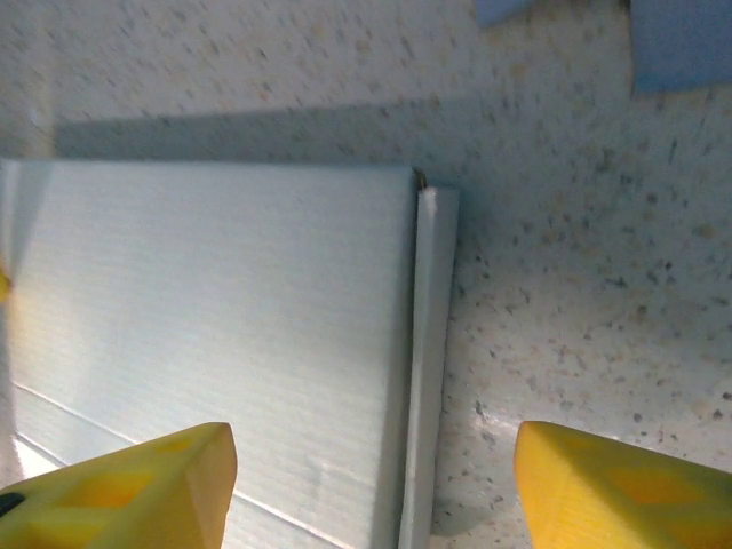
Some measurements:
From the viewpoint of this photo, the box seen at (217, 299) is 155 millimeters away.
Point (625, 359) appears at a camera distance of 120 millimeters.
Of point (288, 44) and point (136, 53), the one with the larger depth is point (136, 53).
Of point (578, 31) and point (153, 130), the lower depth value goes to point (578, 31).
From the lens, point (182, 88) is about 173 millimeters away.
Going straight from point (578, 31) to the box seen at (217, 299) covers 133 millimeters.
